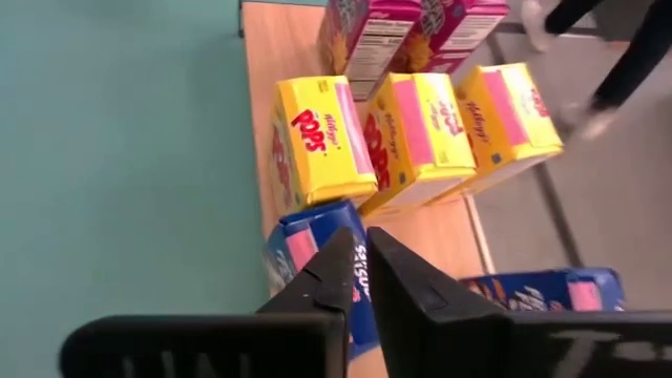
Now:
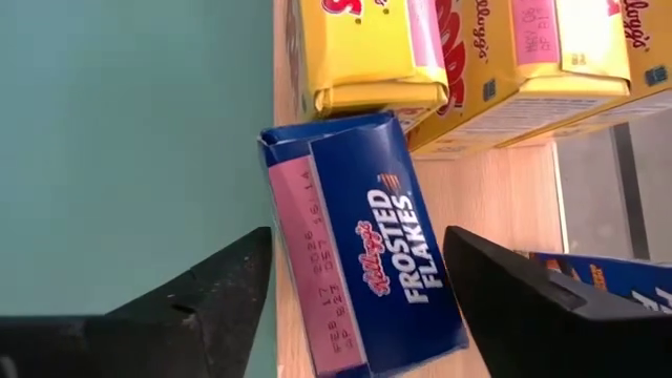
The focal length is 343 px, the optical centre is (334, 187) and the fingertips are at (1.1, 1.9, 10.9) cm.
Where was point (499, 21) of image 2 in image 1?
[401, 140]
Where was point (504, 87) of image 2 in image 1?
[409, 177]
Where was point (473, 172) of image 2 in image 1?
[410, 225]
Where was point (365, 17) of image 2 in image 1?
[329, 152]
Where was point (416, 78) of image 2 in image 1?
[359, 180]
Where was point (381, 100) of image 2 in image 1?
[342, 194]
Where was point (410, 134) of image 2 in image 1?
[361, 208]
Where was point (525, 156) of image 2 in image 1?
[447, 209]
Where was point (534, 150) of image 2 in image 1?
[454, 204]
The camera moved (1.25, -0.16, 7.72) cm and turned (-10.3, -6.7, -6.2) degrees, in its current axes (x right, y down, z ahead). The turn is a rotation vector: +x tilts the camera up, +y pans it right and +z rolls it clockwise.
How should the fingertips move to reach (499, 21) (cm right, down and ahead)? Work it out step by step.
Same point in image 1: (401, 140)
Lens distortion: small
With the camera's turn undone = (401, 140) rotated by (10.3, 6.7, 6.2) degrees = (456, 83)
Parallax in y = 83 - 21 = 62 px
Pixels from centre = 83 - 187 = -104 px
Depth = (focal length * move down - pixels from centre * move ahead) / parallax = (343 * (-0.16) - (-104) * 7.72) / 62 = (-54.88 - (-802.88)) / 62 = 748 / 62 = 12.1 cm
Right of the camera = (x - centre x) * depth / focal length = (499 - 334) * 12.1 / 343 = 5.8 cm
Down from the camera = (y - centre y) * depth / focal length = (21 - 187) * 12.1 / 343 = -5.9 cm
Offset = (right, down, depth) - fingertips = (5.8, -5.9, 12.1) - (1.1, 1.9, 10.9) = (4.7, -7.8, 1.2) cm
Would the fingertips close on that exact spot? no
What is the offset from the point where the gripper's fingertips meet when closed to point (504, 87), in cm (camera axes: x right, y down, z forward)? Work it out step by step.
Same point in image 1: (409, 177)
Lens distortion: small
With the camera's turn undone = (409, 177) rotated by (10.3, 6.7, 6.2) degrees = (458, 124)
Parallax in x = 458 - 504 = -46 px
Pixels from centre = 458 - 334 = 124 px
Depth = (focal length * move right - pixels from centre * move ahead) / parallax = (343 * 1.25 - 124 * 7.72) / (-46) = (428.75 - 957.28) / (-46) = -528.53 / (-46) = 11.5 cm
Right of the camera = (x - centre x) * depth / focal length = (504 - 334) * 11.5 / 343 = 5.7 cm
Down from the camera = (y - centre y) * depth / focal length = (87 - 187) * 11.5 / 343 = -3.4 cm
Offset = (right, down, depth) - fingertips = (5.7, -3.4, 11.5) - (1.1, 1.9, 10.9) = (4.6, -5.3, 0.6) cm
Would the fingertips close on that exact spot? no
